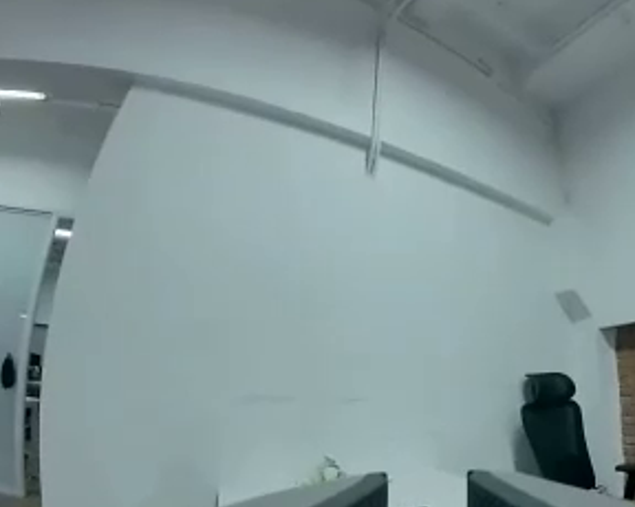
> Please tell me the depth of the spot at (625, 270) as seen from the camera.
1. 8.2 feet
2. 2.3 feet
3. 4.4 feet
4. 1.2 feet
3.
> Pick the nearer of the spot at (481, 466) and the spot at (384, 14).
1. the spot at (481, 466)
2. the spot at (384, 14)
1.
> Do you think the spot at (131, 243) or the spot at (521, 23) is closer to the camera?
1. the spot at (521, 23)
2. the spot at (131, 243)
2.
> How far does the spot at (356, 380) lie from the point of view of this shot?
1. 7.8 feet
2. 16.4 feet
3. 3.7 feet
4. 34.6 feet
3.
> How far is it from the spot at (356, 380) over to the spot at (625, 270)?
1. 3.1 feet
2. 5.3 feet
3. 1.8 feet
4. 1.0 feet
2.
